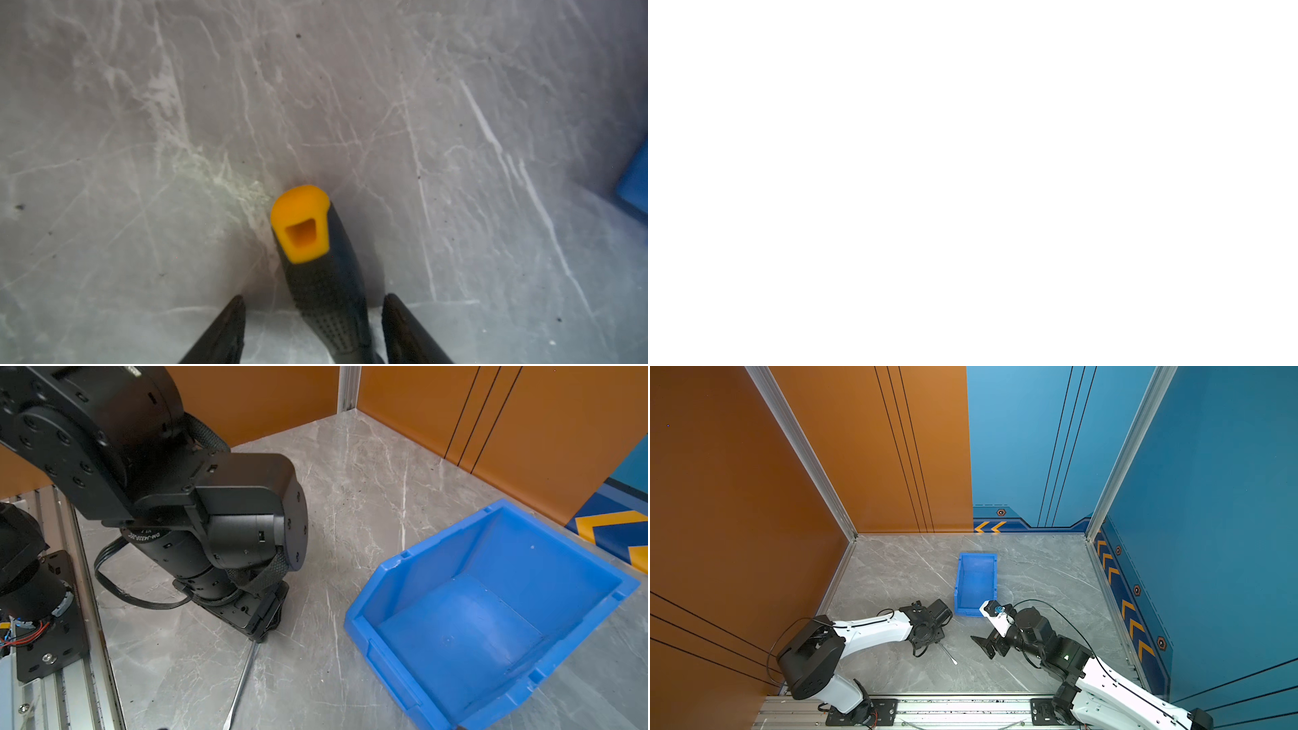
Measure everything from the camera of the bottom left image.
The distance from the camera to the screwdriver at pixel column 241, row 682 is 31.5 cm.
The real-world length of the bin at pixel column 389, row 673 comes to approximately 25.0 cm.
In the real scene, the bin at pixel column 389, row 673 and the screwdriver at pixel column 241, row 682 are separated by 16.4 cm, point to point.
